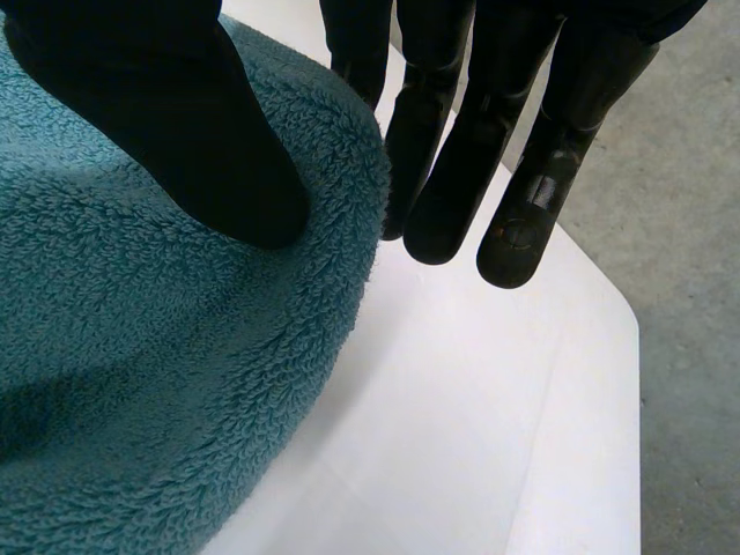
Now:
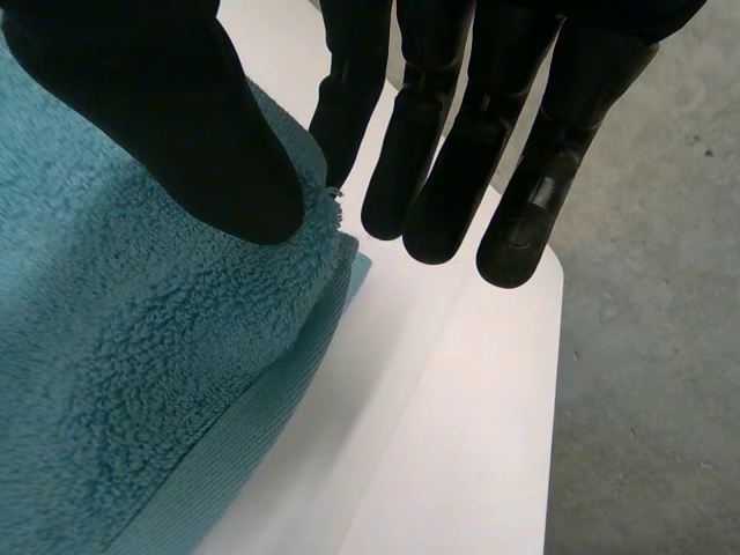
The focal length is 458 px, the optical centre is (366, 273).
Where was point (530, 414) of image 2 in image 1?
[620, 480]
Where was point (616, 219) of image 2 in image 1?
[696, 277]
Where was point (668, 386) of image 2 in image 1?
out of view
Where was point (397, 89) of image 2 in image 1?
hidden
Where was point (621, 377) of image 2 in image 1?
[688, 427]
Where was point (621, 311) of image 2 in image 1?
[694, 364]
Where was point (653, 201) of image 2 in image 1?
[737, 264]
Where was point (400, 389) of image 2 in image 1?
[518, 463]
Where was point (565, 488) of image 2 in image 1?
hidden
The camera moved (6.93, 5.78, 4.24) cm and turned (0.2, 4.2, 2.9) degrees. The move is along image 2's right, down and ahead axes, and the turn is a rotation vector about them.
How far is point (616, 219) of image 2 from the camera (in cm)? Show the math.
Same point in image 1: (696, 277)
Lens distortion: small
Without the rotation = (696, 277) rotated by (-0.2, -4.2, -2.9) degrees = (647, 263)
Disparity in y = 263 - 219 = 44 px
Pixels from centre = 263 - 273 = -10 px
Depth = (focal length * move down - pixels from centre * move ahead) / disparity = (458 * 5.78 - (-10) * 4.24) / 44 = (2647.24 - (-42.4)) / 44 = 2689.64 / 44 = 61.1 cm
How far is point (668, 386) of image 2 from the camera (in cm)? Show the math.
Same point in image 1: out of view, so can't triangulate
Depth ≈ 67.8 cm
